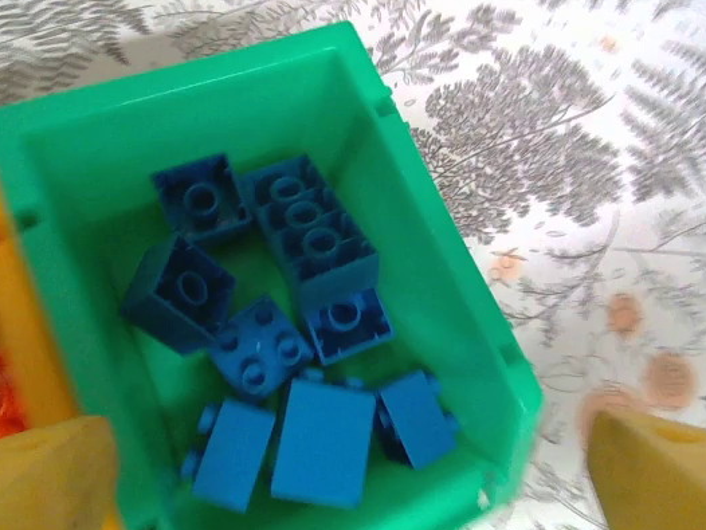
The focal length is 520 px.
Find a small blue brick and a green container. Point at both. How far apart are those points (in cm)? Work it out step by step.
Small blue brick: at (322, 454), depth ≈ 18.2 cm
Green container: at (77, 154), depth ≈ 16.7 cm
Offset across the image ≈ 12.9 cm
Depth offset = 18.2 - 16.7 = 1.5 cm
Total distance = sqrt(offset across the image^2 + depth offset^2) = sqrt(12.9^2 + 1.5^2) = 13.0 cm
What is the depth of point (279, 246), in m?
0.193
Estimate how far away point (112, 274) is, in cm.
21.0
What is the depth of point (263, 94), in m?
0.182
